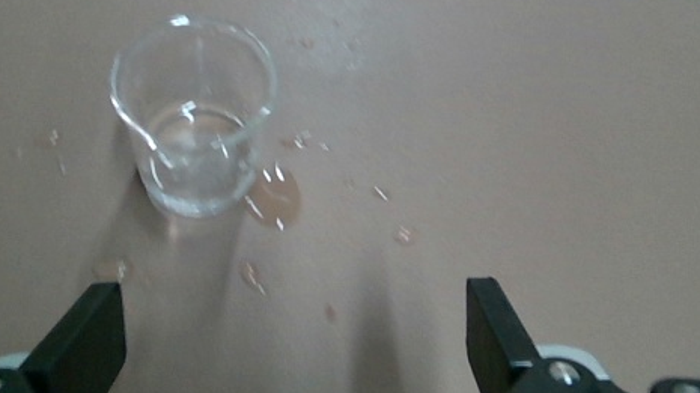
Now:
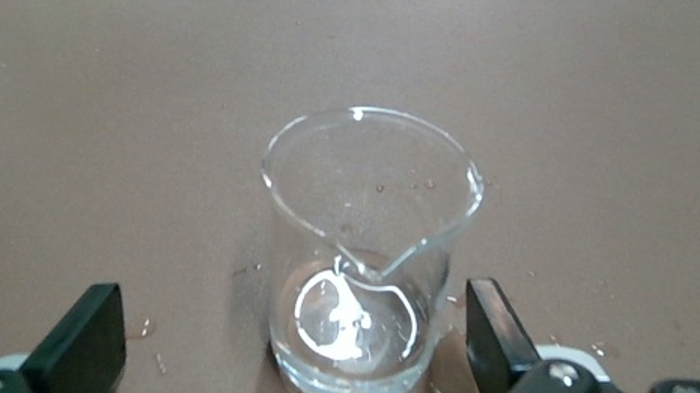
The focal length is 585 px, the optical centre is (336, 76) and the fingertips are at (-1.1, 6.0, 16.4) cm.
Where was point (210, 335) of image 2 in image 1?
[99, 149]
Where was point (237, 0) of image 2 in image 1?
out of view
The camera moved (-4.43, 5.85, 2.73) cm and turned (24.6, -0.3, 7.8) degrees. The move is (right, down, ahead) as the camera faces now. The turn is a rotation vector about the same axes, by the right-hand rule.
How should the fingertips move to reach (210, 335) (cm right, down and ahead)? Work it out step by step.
Same point in image 1: (99, 149)
Lens distortion: small
Corrected for the turn = (99, 149) rotated by (-24.6, 0.3, -7.8) degrees = (94, 477)
Disparity in y = 477 - 335 = 142 px
Pixels from centre = 477 - 76 = 401 px
Depth = (focal length · move down - pixels from centre · move ahead) / disparity = (585 · 5.85 - 401 · 2.73) / 142 = (3422.25 - 1094.73) / 142 = 2327.52 / 142 = 16.4 cm
Right of the camera = (x - centre x) · depth / focal length = (210 - 336) · 16.4 / 585 = -3.5 cm
Down from the camera = (y - centre y) · depth / focal length = (335 - 76) · 16.4 / 585 = 7.3 cm
From the fingertips = (right, down, depth) - fingertips = (-3.5, 7.3, 16.4) - (-1.1, 6.0, 16.4) = (-2.4, 1.3, 0.0) cm
If I closed now, would that point be between the fingertips? maybe
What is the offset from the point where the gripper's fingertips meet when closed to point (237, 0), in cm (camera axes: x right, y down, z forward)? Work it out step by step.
Same point in image 1: out of view, so can't triangulate
Estimated depth ≈ 37.5 cm
Right of the camera = (x - centre x) · depth / focal length = (237 - 336) · 37.5 / 585 = -6.3 cm
Down from the camera = (y - centre y) · depth / focal length = (0 - 76) · 37.5 / 585 = -4.9 cm
From the fingertips = (right, down, depth) - fingertips = (-6.3, -4.9, 37.5) - (-1.1, 6.0, 16.4) = (-5.2, -10.9, 21.1) cm
If I closed now, would that point be between the fingertips? no
